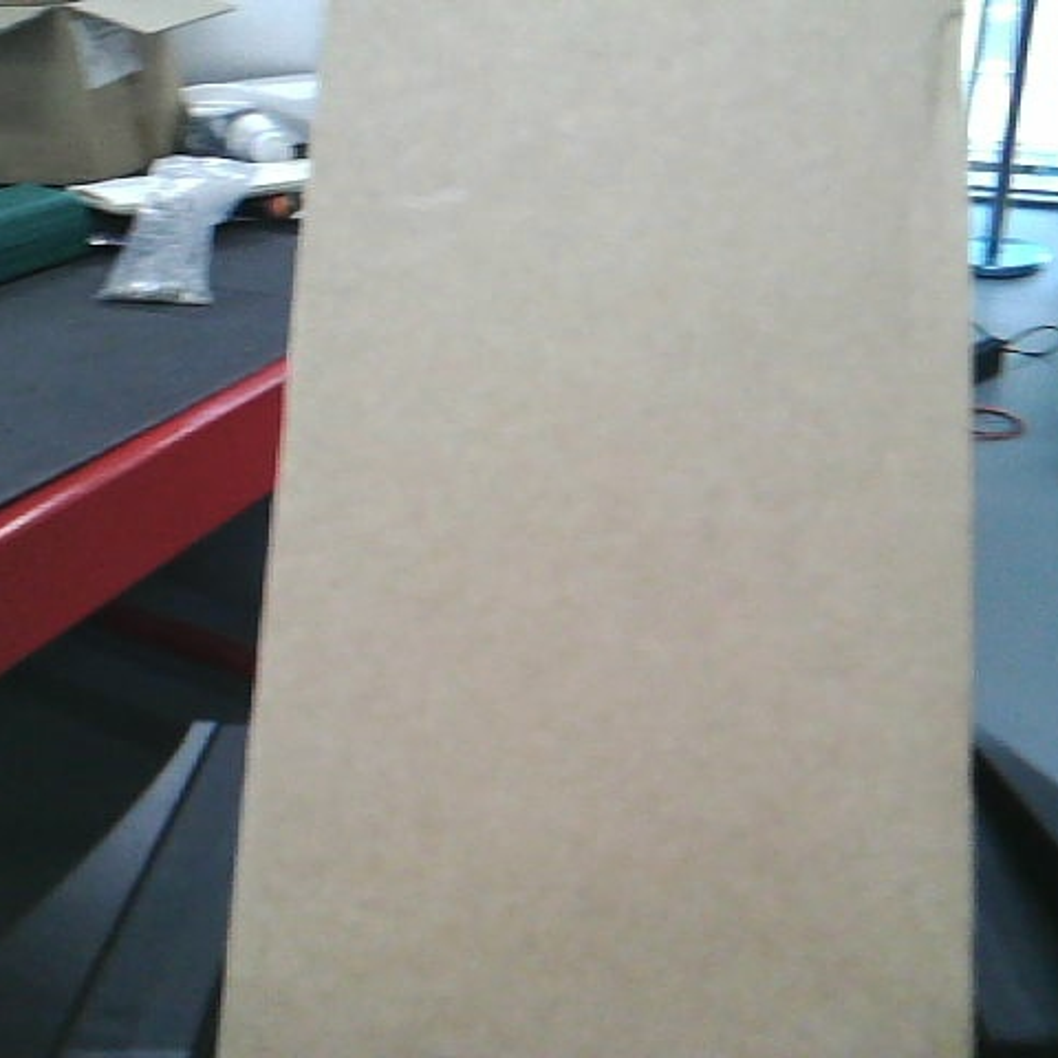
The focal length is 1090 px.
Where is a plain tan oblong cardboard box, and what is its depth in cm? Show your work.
Pixel: (605, 554)
Edge pixels: (272, 529), (970, 529)
Span in the image = 970 - 272 = 698 px
Real span ≈ 5.0 cm
Distance from the camera = focal length × real span / span in the image = 1090 × 5.0 / 698 = 7.8 cm
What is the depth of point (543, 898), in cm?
7.5
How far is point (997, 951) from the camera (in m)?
0.080
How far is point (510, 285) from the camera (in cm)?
8.2
